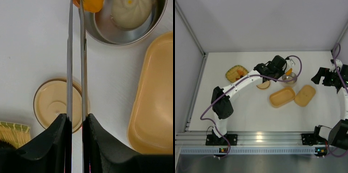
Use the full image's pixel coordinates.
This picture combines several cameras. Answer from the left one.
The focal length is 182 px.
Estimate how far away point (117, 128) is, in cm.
32.6
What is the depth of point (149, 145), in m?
0.304
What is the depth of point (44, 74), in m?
0.359
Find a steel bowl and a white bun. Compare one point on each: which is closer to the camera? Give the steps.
Steel bowl: pixel (103, 33), depth ≈ 29.7 cm
White bun: pixel (132, 6), depth ≈ 25.0 cm
Comparison: 25.0 < 29.7
Closer: white bun
